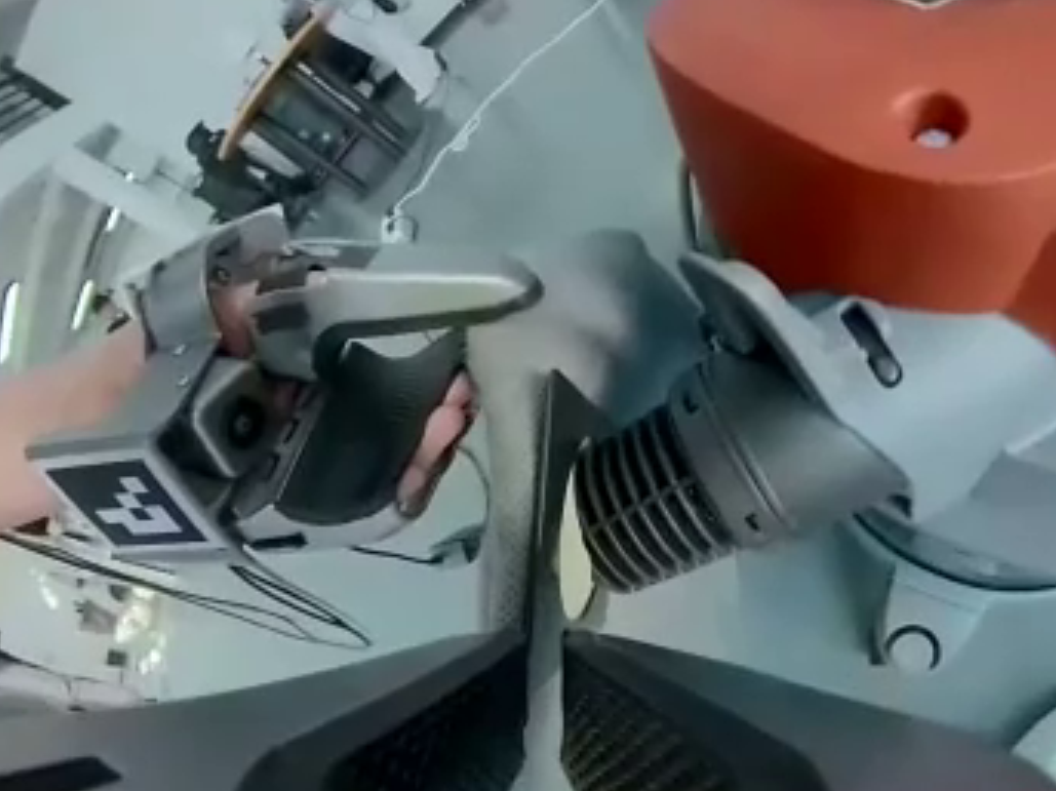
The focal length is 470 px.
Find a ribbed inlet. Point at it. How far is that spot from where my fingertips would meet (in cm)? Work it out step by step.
Where the fingertips would meet: pixel (510, 626), depth ≈ 10.7 cm
Ribbed inlet: pixel (651, 521), depth ≈ 11.8 cm
Forward = object depth - fingertip depth = 11.8 - 10.7 = 1.1 cm
Right of the fingertips ≈ 3.6 cm
Down from the fingertips ≈ -2.3 cm
Straight-line distance = sqrt(forward^2 + right^2 + down^2) = sqrt(1.1^2 + 3.6^2 + (-2.3)^2) = 4.4 cm
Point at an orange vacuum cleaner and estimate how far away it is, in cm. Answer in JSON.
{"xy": [878, 106], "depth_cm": 6.3}
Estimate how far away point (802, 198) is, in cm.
8.4
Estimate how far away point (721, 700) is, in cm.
6.9
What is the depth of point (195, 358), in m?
0.127
